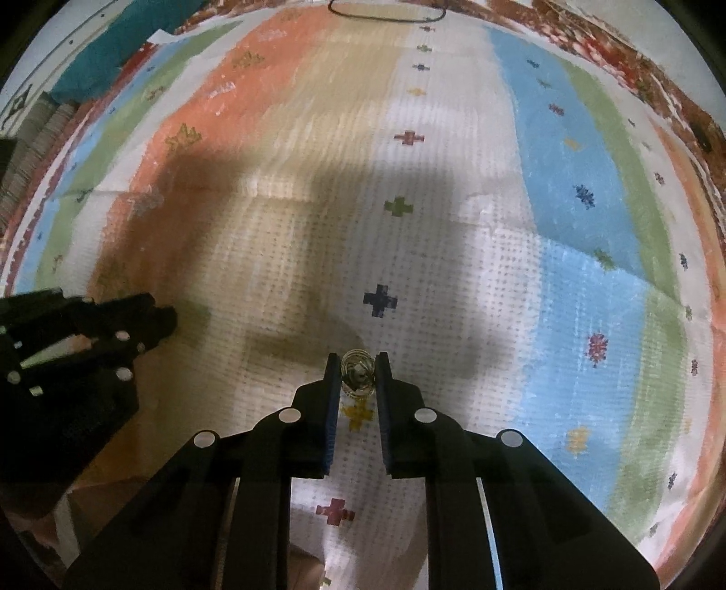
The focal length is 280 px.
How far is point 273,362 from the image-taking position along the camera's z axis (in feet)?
0.43

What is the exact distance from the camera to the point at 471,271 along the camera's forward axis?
0.451 ft

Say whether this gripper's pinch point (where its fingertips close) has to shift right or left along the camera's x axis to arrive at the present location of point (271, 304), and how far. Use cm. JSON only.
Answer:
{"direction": "left", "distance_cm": 4.8}

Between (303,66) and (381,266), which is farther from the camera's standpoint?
(303,66)

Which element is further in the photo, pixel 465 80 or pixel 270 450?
pixel 465 80

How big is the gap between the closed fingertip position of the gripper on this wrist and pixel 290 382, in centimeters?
3.7

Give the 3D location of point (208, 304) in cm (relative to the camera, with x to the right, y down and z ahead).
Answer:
(-8.6, 0.4, 14.1)

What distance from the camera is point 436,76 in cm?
18.5

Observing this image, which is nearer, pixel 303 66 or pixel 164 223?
pixel 164 223

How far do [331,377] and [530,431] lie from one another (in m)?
0.11

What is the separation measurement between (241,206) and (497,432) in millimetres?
193

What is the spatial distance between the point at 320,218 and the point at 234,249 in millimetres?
53

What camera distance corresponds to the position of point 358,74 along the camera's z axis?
0.19 m

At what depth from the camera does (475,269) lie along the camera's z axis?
13.7 centimetres

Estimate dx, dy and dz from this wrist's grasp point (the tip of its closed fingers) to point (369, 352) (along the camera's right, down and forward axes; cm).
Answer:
(0.2, -1.0, 0.3)

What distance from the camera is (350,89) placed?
0.18 meters

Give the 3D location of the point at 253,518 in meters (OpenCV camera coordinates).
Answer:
(-0.023, 0.046, 0.041)

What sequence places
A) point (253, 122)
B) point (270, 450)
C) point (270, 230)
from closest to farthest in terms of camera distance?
point (270, 450), point (270, 230), point (253, 122)

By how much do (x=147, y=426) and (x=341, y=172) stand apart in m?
0.20

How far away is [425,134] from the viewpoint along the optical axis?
164 mm

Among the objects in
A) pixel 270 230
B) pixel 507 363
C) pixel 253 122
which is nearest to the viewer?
pixel 507 363

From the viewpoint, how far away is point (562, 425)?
0.379 feet

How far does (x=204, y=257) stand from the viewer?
14.8 cm

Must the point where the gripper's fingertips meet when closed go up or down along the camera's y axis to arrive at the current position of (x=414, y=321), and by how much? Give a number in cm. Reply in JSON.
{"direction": "up", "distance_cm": 2.5}

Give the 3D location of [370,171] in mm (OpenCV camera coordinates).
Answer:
(5, -76, 157)

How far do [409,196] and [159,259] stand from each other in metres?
0.16

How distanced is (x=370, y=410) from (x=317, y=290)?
6.5cm
